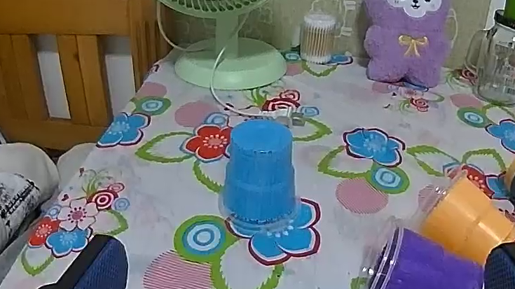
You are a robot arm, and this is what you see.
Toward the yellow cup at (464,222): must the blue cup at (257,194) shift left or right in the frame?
right

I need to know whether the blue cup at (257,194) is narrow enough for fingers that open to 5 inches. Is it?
yes

